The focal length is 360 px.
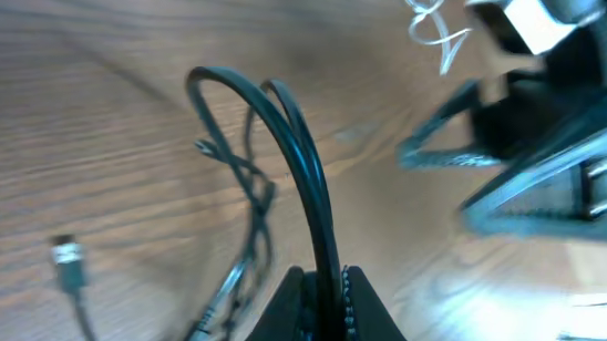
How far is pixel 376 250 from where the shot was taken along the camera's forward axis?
443 millimetres

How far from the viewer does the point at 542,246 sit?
703mm

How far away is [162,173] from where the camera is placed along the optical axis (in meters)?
0.324

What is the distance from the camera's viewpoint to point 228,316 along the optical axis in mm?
325

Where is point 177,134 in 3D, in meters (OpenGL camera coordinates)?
(-0.116, 0.033, -0.340)

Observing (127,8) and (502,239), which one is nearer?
(127,8)

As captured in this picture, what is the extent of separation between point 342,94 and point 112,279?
1.093ft

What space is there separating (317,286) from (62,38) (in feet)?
1.075

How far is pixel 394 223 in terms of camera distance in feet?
1.554

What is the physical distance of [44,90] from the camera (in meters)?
0.289

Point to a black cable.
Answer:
(300, 171)

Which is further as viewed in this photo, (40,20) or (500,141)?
(40,20)

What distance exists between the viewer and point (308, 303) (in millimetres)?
81

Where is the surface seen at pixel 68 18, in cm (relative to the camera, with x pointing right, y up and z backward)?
(-19.8, 12.9, -31.0)

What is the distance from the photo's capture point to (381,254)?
44.7 cm

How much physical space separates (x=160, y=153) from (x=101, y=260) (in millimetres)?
98

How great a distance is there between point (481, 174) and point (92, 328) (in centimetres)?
60.8
